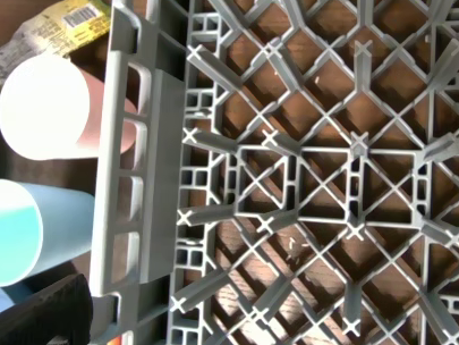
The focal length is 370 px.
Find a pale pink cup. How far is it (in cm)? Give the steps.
Pixel: (52, 93)
Opposite edges: (46, 159), (54, 56)
Apparent size = sqrt((54 - 46)**2 + (159 - 56)**2) = 103 px
Actual size ~ 7.5 cm
Distance = focal length * actual size / apparent size = 370 * 7.5 / 103 = 26.9 cm
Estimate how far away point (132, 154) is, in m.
0.293
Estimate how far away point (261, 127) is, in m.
0.308
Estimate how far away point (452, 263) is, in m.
0.273
